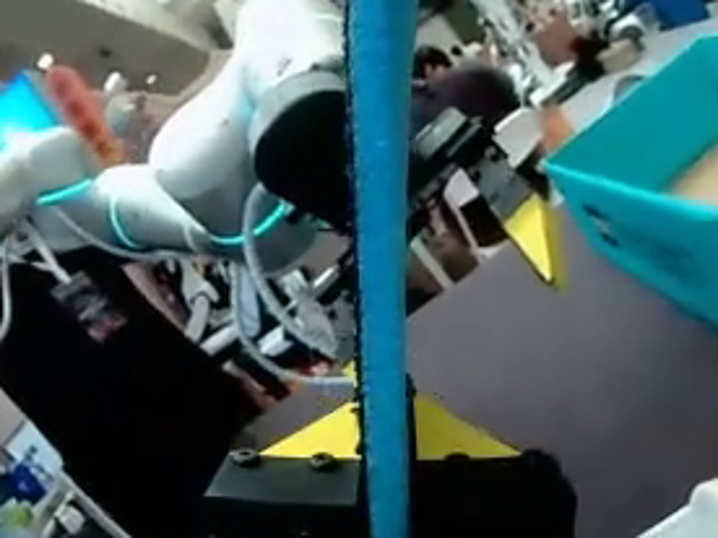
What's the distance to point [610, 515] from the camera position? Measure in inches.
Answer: 13.3 inches
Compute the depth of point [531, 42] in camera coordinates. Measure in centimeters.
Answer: 436.7 centimeters
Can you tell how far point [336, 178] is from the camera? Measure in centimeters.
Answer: 28.4 centimeters
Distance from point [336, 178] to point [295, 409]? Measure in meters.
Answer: 0.692 meters
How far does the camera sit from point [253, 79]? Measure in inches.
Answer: 15.2 inches
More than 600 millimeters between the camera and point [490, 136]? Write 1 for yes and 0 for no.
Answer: 0
